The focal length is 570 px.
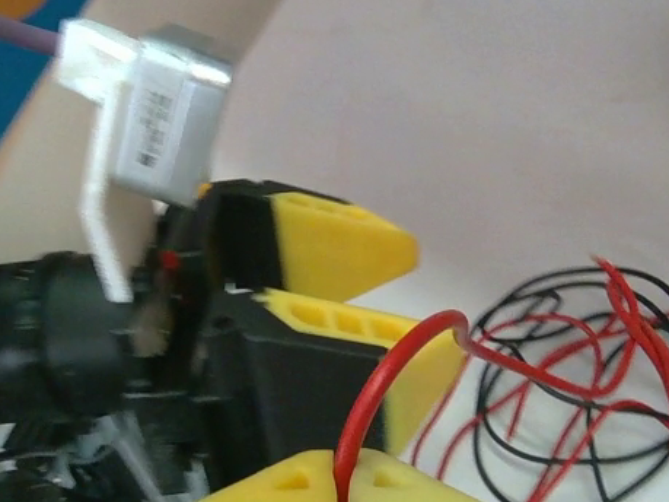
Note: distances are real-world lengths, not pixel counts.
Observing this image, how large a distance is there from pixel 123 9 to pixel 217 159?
17.2 centimetres

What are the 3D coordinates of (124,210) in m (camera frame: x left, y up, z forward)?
(0.062, 0.012, 0.170)

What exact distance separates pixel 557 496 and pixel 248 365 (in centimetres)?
22.1

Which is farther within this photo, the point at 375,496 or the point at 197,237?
the point at 197,237

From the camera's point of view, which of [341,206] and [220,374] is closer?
[220,374]

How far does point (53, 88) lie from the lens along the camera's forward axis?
0.548m

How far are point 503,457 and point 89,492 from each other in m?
0.290

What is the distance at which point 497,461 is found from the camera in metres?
0.313

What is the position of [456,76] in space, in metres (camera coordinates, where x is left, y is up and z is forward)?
(-0.091, 0.129, 0.430)

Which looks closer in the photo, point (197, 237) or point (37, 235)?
point (197, 237)

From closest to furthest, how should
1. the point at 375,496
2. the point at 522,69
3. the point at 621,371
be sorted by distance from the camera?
the point at 375,496 → the point at 621,371 → the point at 522,69

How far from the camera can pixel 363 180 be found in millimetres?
445

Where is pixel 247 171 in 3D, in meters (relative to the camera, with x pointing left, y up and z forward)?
(0.080, 0.072, 0.527)

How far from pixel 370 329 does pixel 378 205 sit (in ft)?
0.901

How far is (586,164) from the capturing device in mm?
349

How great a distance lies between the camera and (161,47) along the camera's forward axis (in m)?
0.145

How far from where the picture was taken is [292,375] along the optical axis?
0.144m

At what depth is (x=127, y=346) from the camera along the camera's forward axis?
16.6cm

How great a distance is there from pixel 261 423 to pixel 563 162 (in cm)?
28.0

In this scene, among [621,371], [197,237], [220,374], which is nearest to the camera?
[220,374]

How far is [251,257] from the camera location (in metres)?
0.231

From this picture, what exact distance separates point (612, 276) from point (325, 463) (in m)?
0.276

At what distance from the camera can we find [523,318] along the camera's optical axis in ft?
1.090
